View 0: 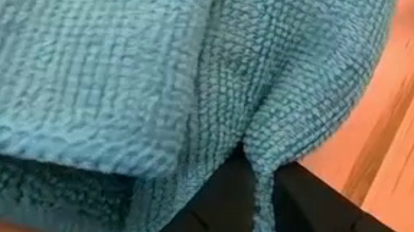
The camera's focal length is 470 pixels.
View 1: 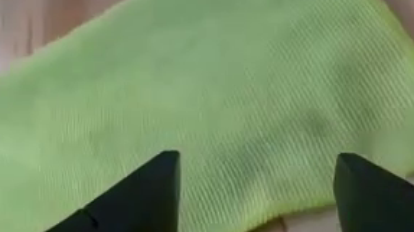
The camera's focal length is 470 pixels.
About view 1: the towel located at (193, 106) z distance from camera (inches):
8.9
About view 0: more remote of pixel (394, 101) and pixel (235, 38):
pixel (394, 101)
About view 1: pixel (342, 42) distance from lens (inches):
8.2
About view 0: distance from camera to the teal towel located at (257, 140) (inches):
3.9
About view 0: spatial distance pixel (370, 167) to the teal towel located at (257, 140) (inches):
3.4
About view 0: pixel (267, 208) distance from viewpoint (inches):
3.7
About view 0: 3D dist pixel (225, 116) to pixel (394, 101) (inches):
4.0
